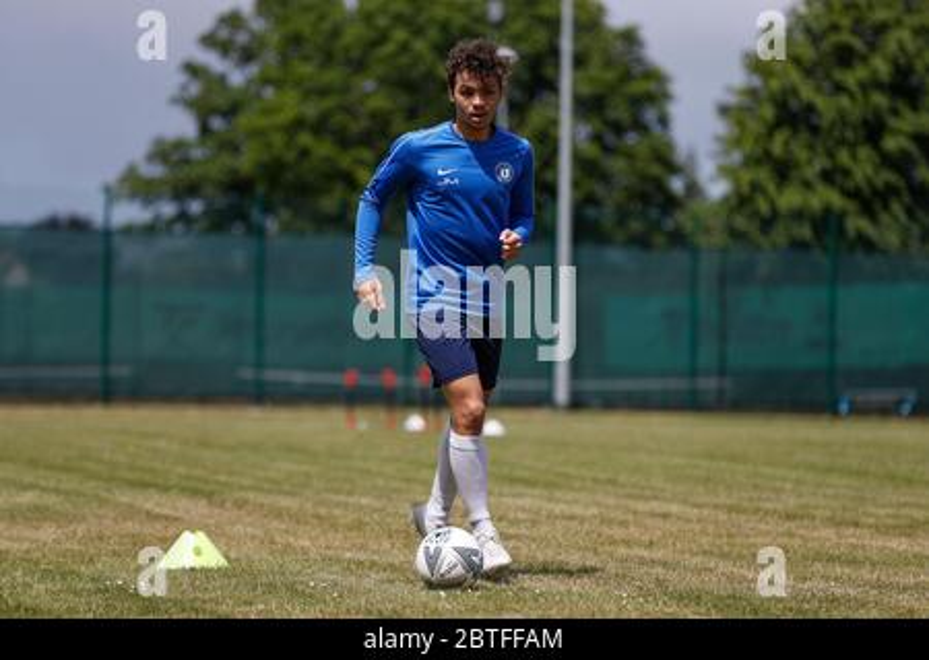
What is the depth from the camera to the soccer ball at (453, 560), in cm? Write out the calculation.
Edge pixels: (414, 557), (483, 557)
Physical span across the line of sight: about 28.1 cm
Apparent span = 483 - 414 = 69 px
Focal length: about 1900 px
Distance from the camera = focal length * physical span / apparent span = 1900 * 28.1 / 69 = 773.8 cm
